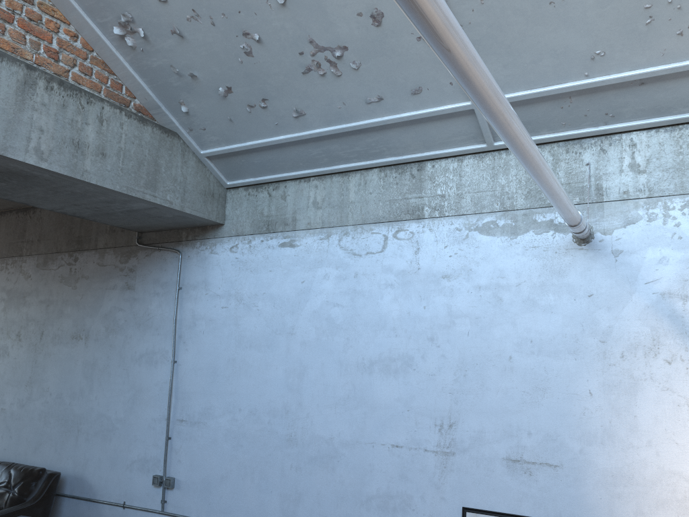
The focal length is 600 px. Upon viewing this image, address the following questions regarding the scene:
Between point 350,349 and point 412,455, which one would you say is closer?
point 412,455

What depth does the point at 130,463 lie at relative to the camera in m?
5.73

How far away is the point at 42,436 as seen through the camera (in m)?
6.40

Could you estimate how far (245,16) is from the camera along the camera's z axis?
157 inches

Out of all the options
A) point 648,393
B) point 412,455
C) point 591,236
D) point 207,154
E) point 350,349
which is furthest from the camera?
point 207,154

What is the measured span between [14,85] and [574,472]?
4.41 metres

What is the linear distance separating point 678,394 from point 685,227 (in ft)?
3.43

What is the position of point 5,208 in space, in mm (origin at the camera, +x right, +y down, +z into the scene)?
(-4126, -609, 7253)

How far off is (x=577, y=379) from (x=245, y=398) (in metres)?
2.74

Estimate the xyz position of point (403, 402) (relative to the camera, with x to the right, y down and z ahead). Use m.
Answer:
(0.44, 1.08, 4.50)

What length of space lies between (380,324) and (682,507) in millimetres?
2282

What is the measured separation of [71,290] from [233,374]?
2.45 m

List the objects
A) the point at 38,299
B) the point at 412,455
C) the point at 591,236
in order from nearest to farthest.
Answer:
the point at 591,236 → the point at 412,455 → the point at 38,299

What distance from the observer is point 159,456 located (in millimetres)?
5563

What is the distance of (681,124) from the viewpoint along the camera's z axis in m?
3.87

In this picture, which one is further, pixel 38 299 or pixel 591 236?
pixel 38 299

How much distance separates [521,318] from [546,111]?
1.43 m

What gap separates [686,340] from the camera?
3678 millimetres

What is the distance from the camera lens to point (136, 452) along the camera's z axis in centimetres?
571

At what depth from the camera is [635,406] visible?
3755 mm

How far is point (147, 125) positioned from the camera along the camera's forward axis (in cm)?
484

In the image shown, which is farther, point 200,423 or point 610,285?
point 200,423

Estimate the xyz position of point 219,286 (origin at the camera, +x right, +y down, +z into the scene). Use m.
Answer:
(-1.16, 0.26, 5.54)
